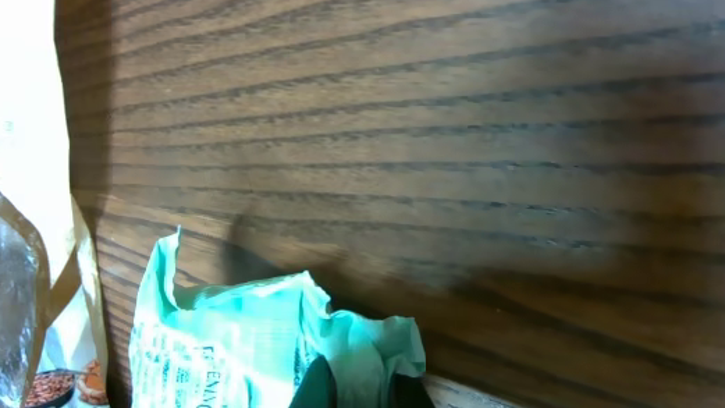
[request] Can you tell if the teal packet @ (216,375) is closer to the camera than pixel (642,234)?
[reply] no
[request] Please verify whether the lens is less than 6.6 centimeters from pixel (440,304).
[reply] no
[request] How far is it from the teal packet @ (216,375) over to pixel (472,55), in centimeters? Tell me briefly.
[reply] It comes to 8.7 centimeters.
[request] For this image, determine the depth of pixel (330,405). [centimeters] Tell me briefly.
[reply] I'd estimate 7.3 centimeters.
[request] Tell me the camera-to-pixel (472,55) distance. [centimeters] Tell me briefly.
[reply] Its depth is about 8.7 centimeters.
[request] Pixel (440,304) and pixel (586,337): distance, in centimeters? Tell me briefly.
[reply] About 3.0 centimeters apart.
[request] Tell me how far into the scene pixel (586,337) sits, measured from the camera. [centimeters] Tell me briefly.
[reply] Roughly 8.4 centimeters.
